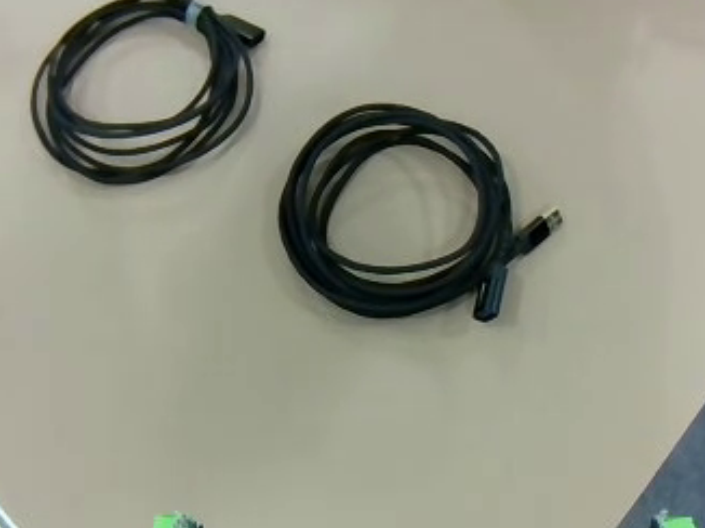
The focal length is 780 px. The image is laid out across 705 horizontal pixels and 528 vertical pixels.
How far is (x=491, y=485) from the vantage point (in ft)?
1.284

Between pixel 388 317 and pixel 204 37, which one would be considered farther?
pixel 204 37

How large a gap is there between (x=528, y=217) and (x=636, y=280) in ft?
0.245

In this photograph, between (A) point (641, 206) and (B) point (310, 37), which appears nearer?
(A) point (641, 206)

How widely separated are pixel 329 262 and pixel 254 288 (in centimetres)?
4.8

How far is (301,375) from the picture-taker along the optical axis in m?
0.425

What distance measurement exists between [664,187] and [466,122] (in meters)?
0.133

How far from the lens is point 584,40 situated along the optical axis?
51.7 centimetres

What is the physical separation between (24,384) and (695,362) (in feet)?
1.290

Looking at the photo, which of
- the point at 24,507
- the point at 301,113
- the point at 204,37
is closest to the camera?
the point at 24,507

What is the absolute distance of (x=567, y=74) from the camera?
504 mm

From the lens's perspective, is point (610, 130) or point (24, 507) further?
point (610, 130)

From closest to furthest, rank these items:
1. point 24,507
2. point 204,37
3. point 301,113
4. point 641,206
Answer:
point 24,507
point 641,206
point 301,113
point 204,37

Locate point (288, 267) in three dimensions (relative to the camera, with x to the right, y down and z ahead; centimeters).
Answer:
(-3.7, 0.2, 45.4)

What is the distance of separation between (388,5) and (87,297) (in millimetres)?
289

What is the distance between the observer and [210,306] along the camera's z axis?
0.447 metres

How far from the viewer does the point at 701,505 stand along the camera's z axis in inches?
47.67

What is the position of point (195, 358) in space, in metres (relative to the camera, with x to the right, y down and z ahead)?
(-0.089, 0.052, 0.434)

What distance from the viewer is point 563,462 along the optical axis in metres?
0.394

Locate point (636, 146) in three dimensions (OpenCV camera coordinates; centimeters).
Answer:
(18.2, -7.9, 47.7)

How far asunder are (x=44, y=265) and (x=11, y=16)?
0.790 ft

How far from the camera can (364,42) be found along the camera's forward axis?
526 millimetres

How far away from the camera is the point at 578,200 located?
1.513 ft
